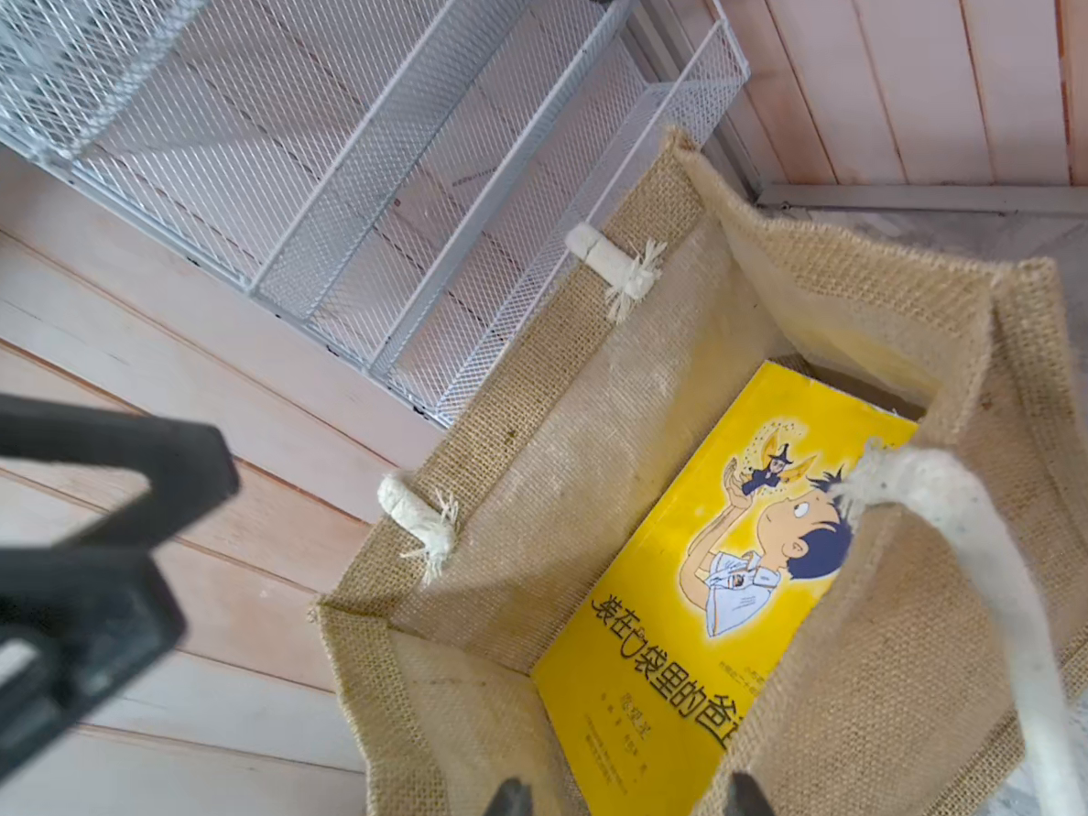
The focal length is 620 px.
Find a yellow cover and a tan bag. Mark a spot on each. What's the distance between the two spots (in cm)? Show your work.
Yellow cover: pixel (657, 665), depth ≈ 28.9 cm
Tan bag: pixel (876, 741), depth ≈ 20.5 cm
Gap across the image ≈ 7.0 cm
Depth gap = 28.9 − 20.5 = 8.4 cm
Distance = √(gap across the image² + depth gap²) = √(7.0² + 8.4²) = 10.9 cm
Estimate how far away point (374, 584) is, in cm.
26.4
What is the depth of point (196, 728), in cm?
48.4
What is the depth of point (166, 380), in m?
0.407
